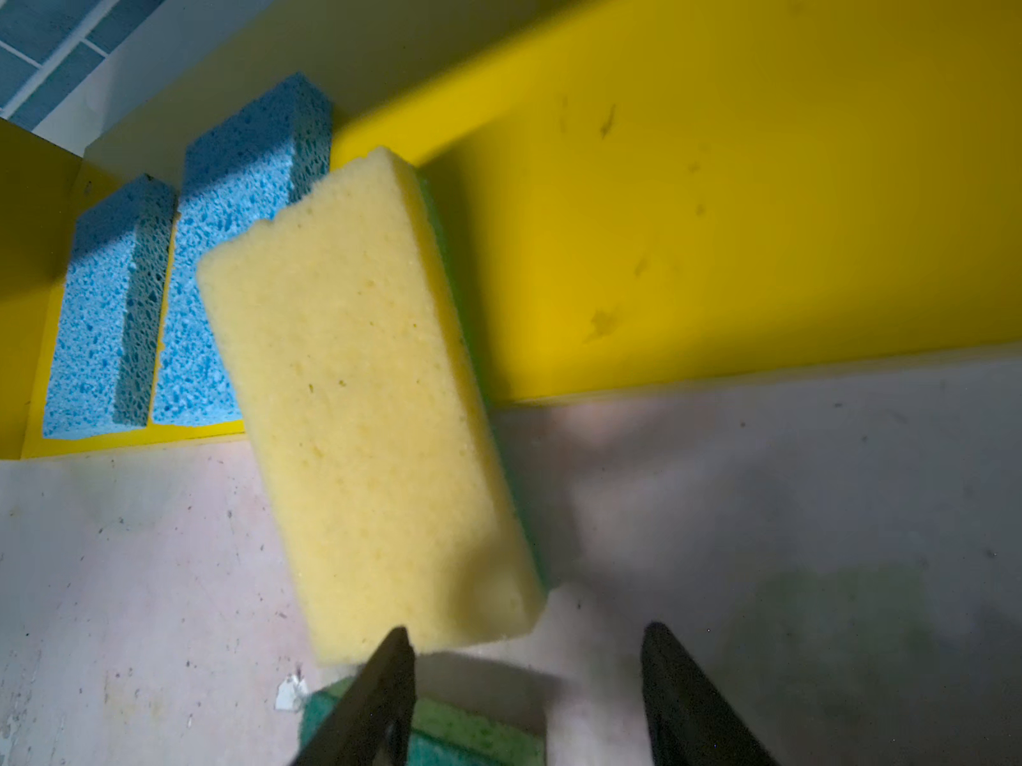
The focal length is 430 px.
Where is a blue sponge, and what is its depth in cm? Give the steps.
Location: (99, 392)
Edge pixels: (93, 435), (132, 181)
Apparent span = √((132 − 93)² + (435 − 181)²) = 257 px
Actual span ≈ 12.1 cm
Depth = focal length × actual span / apparent span = 430 × 12.1 / 257 = 20.2 cm
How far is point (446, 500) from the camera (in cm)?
10.5
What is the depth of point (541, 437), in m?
0.127
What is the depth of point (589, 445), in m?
0.121
